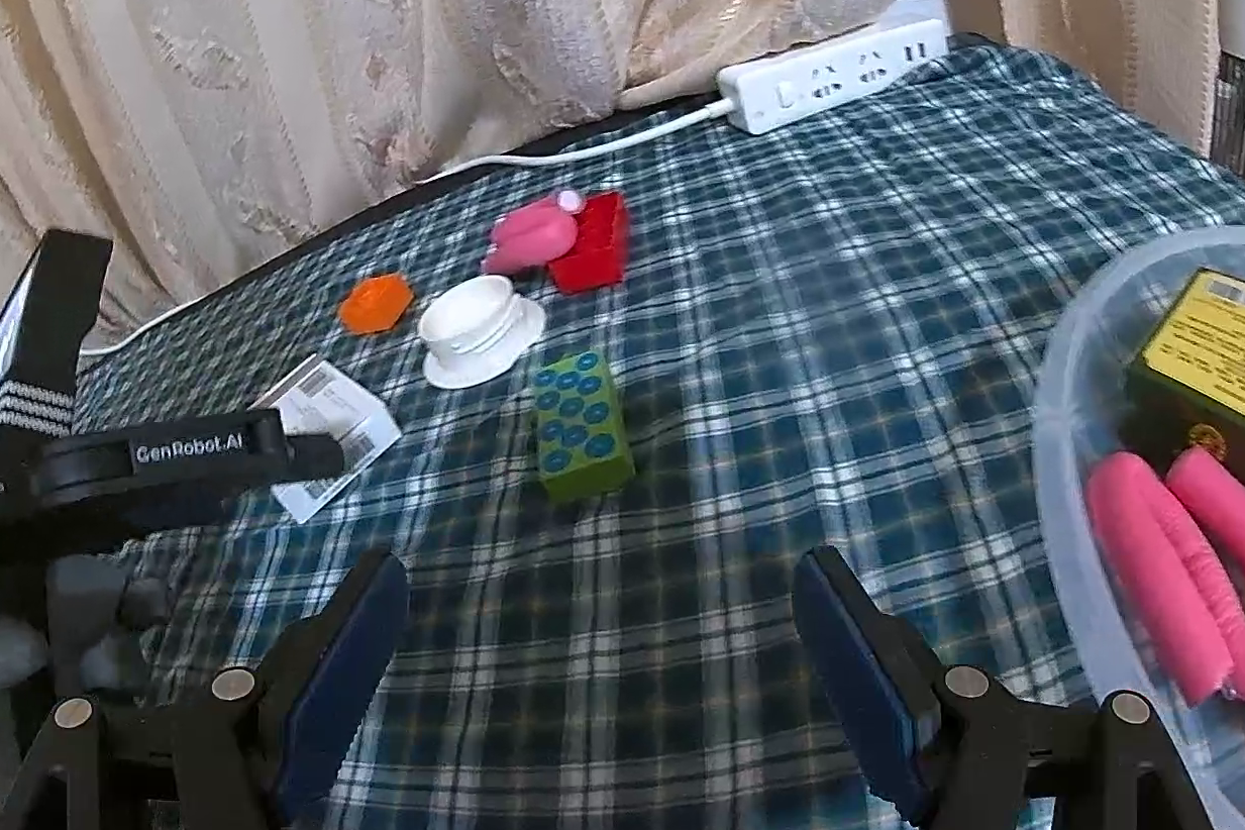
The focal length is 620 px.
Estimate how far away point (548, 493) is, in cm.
20.5
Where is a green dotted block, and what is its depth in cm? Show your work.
Location: (586, 455)
Edges: (536, 435), (620, 416)
Size in pixels = sqrt((620 - 536)^2 + (435 - 416)^2) = 86 px
Actual size ≈ 3.0 cm
Depth = focal length * actual size / size in pixels = 620 * 3.0 / 86 = 21.6 cm
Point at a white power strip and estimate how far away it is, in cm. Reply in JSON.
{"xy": [804, 82], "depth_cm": 36.4}
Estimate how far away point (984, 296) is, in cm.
20.4
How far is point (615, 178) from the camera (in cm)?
39.6
